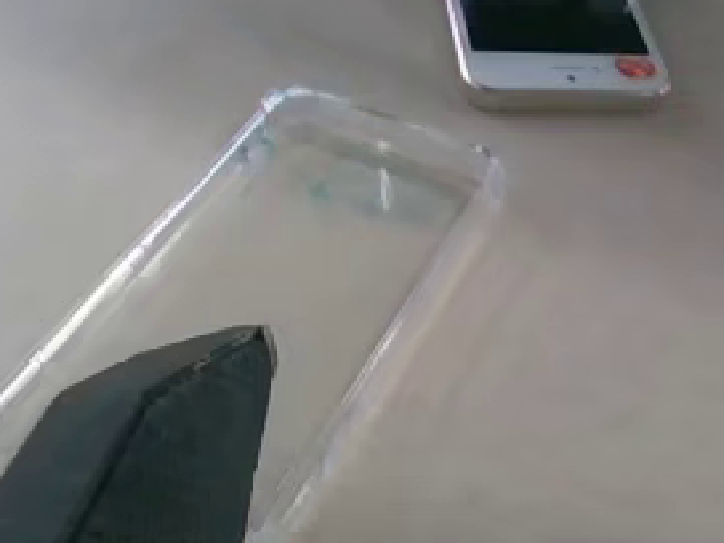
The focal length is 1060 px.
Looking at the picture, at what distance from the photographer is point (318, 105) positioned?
9.93 inches

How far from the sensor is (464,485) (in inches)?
7.04

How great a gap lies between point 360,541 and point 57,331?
7.0cm

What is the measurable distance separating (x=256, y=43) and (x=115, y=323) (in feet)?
0.309

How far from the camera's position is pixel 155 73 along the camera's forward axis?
0.845ft

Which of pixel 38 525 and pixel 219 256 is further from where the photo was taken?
pixel 219 256

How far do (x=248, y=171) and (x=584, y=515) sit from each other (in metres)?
0.106

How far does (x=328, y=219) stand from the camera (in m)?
0.225

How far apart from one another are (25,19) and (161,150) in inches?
2.31

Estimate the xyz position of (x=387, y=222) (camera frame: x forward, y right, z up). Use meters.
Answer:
(0.225, 0.006, 0.010)

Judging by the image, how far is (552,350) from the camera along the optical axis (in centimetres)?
20.2

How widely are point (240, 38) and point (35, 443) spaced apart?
20.7 centimetres

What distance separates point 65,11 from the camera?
0.895ft

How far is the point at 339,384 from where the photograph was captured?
7.64 inches

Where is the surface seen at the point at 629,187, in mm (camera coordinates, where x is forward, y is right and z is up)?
(237, 61, 19)

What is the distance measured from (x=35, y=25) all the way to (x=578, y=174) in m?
0.133

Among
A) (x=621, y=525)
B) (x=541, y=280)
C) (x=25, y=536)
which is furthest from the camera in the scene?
(x=541, y=280)

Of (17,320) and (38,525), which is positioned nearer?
(38,525)

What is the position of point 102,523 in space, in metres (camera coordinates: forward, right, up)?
(0.068, -0.016, -0.016)

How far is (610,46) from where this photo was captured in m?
0.270

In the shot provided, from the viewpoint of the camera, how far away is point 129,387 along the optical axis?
0.260ft

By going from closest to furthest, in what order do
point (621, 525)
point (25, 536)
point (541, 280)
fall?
point (25, 536) < point (621, 525) < point (541, 280)

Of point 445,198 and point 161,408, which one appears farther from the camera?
point 445,198
